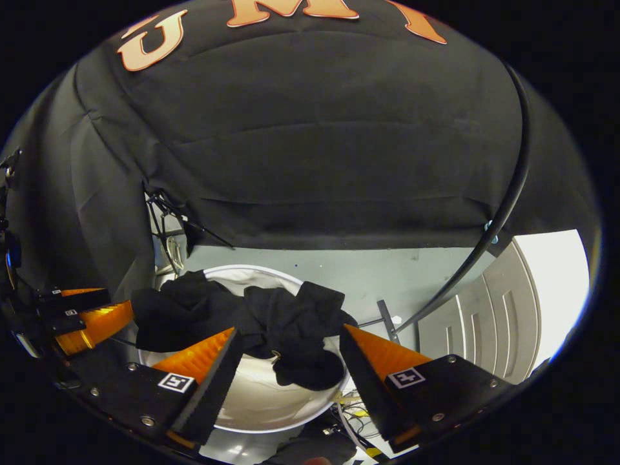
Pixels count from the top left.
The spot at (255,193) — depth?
781 mm.
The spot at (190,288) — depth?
374 mm.
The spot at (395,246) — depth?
1015 mm.
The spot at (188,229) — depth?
929 mm.
